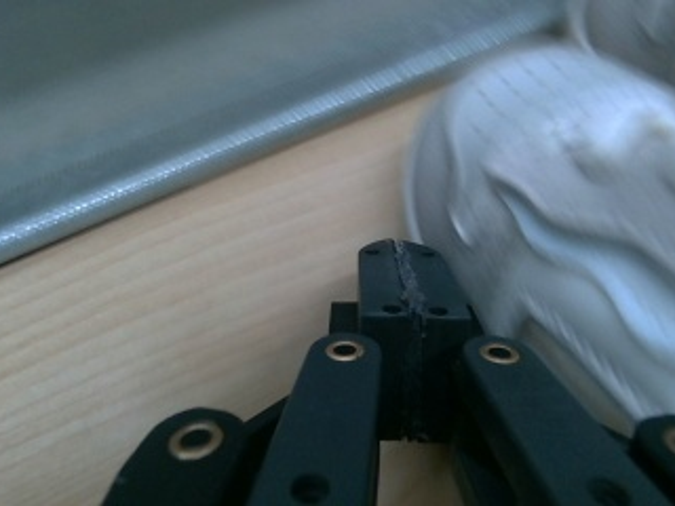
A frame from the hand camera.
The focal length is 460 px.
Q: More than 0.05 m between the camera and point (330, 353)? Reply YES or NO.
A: YES
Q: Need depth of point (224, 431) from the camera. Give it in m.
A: approximately 0.058 m
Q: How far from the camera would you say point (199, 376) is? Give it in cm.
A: approximately 11.8 cm
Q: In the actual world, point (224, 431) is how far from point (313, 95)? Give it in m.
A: approximately 0.126 m
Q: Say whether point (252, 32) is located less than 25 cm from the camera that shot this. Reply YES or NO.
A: YES
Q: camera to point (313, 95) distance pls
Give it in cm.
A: approximately 15.8 cm
